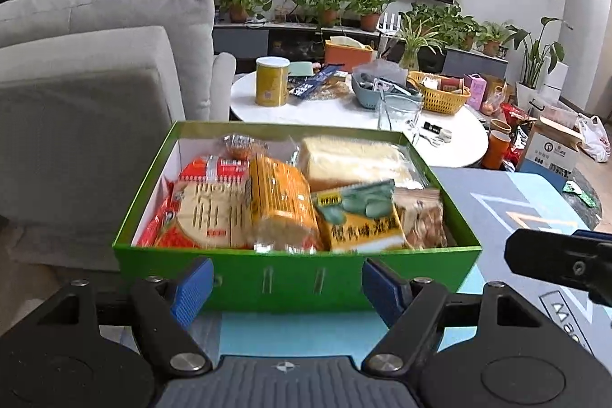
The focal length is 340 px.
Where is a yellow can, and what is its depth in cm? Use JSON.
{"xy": [271, 74], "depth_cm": 79.3}
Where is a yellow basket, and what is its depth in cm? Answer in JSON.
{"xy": [444, 102], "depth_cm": 87.7}
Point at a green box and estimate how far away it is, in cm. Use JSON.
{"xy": [251, 282], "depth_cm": 22.9}
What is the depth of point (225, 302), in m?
0.242
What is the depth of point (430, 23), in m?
2.131
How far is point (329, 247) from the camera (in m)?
0.238
